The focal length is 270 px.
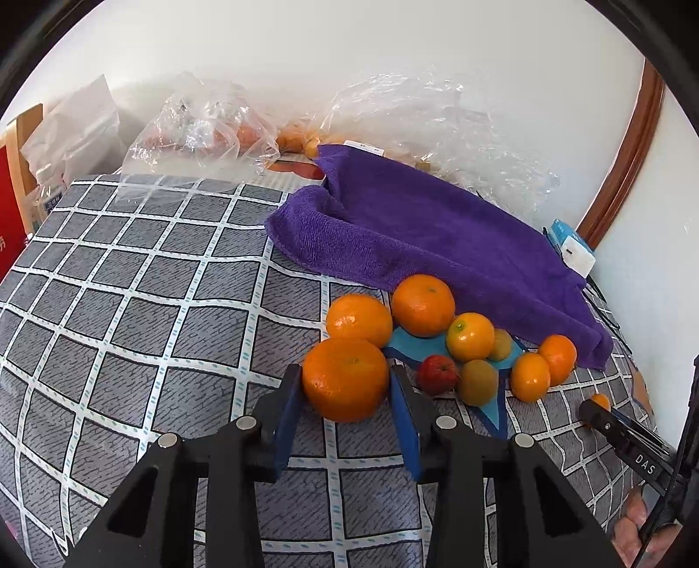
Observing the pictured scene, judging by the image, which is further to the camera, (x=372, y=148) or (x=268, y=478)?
(x=372, y=148)

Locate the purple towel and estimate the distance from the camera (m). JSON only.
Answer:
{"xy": [428, 232], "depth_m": 0.257}

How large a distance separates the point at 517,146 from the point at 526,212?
141 millimetres

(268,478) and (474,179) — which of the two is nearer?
(268,478)

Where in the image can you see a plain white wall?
(350, 53)

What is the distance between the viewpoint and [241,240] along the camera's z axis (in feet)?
0.580

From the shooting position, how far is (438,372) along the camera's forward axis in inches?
5.25

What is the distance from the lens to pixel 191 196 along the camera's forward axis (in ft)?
0.631

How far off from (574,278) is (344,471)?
1.141ft

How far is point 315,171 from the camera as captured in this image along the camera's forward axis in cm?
30.7

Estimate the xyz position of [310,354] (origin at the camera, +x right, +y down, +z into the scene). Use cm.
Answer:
(-1.4, 2.2, 11.2)

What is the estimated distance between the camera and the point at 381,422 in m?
0.121

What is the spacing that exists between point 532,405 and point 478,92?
48.1 cm

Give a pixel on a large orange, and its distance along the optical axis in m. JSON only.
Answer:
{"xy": [345, 379], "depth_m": 0.101}

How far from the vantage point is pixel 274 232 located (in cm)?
17.2

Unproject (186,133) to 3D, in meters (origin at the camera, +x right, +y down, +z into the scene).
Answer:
(-0.171, -0.183, 0.210)

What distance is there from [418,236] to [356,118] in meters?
0.228

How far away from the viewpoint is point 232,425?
0.072 meters

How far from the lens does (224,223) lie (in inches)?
7.29

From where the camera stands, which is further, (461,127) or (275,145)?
(461,127)
